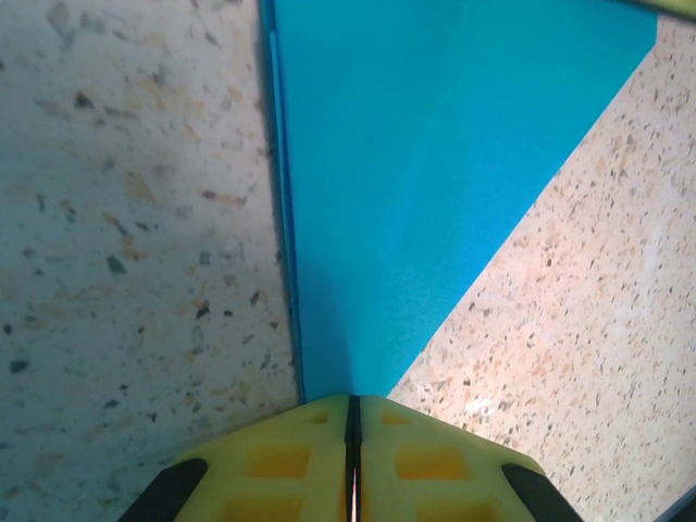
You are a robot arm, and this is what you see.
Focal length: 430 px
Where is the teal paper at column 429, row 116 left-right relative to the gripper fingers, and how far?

The sideways correction needed to align the end effector with the teal paper at column 429, row 116 is 1.5 centimeters right.

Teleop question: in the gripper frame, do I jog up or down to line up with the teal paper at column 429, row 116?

In the gripper frame, the vertical direction toward the teal paper at column 429, row 116 is up.

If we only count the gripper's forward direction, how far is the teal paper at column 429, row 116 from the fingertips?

Measured along the approach axis, the fingertips are short of the teal paper at column 429, row 116 by 2.5 centimeters.

